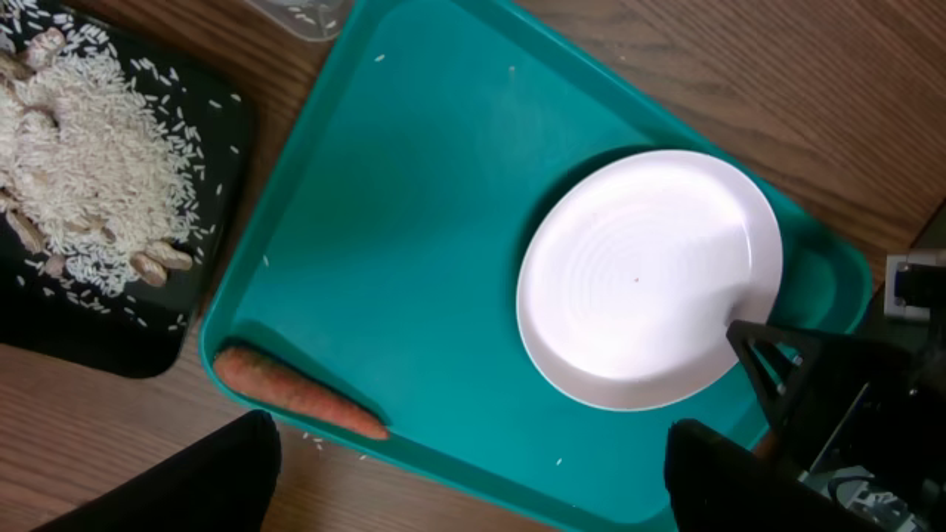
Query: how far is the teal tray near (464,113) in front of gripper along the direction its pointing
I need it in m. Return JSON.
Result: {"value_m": 0.230}
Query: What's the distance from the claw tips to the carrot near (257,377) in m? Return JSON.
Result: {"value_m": 0.253}
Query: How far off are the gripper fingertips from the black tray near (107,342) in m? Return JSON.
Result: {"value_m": 0.304}
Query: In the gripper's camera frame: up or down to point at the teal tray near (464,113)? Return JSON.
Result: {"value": "up"}
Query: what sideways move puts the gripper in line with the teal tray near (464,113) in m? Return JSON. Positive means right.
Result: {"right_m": -0.005}
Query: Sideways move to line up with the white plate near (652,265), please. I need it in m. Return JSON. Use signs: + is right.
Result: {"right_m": 0.124}
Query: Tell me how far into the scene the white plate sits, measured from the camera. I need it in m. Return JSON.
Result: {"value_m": 0.332}
